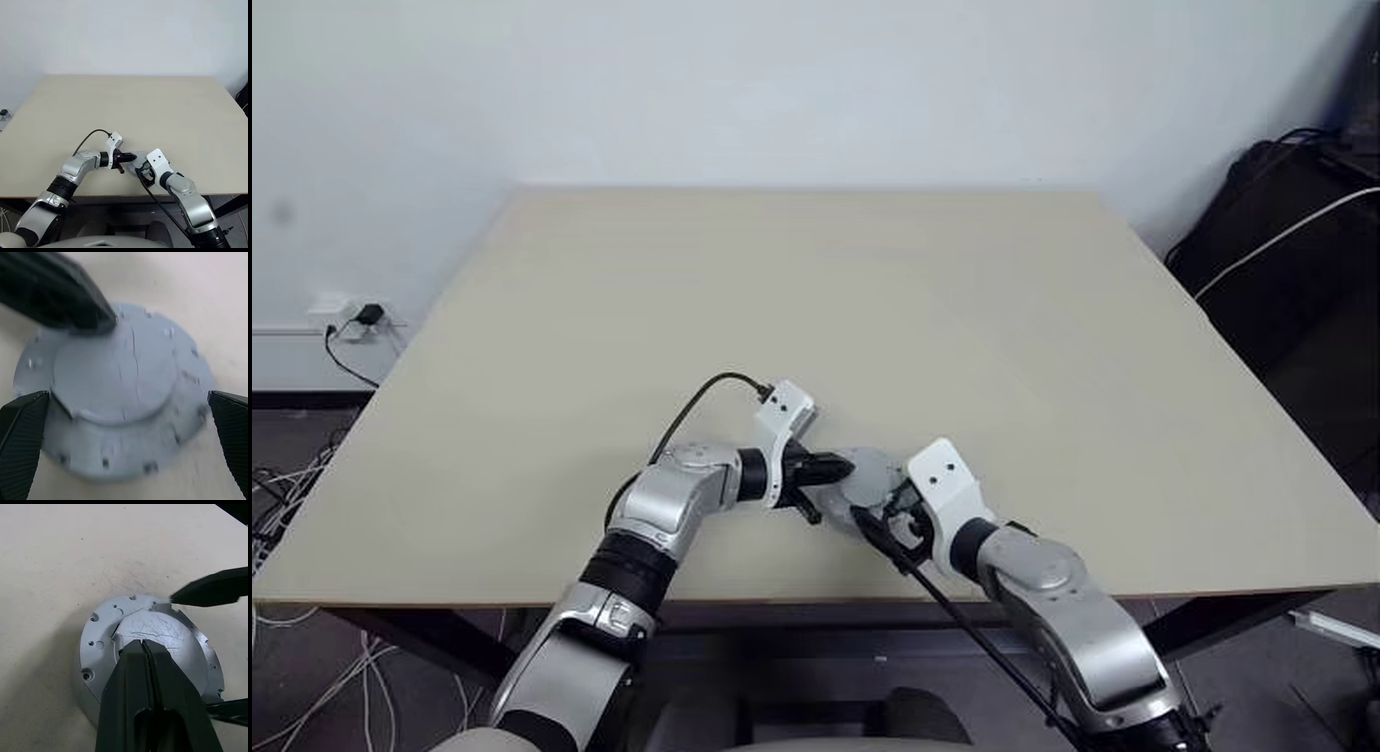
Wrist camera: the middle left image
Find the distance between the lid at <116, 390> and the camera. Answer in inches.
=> 4.0 inches
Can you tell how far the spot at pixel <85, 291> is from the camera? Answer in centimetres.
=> 9.5 centimetres
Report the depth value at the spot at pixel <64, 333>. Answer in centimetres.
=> 11.5 centimetres
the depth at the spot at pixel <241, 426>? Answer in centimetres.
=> 8.1 centimetres
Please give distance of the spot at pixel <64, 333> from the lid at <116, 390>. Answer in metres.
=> 0.040 metres
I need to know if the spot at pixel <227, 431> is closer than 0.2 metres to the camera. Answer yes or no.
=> yes
